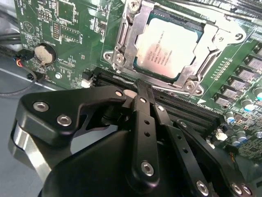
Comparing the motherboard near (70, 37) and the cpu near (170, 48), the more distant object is the motherboard.
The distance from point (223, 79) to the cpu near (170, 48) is 5.8 centimetres.
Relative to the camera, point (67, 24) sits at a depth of 14.9 centimetres.
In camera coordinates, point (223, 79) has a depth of 14.6 centimetres.
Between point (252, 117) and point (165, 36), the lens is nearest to point (165, 36).
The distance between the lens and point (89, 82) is 16.4 centimetres.
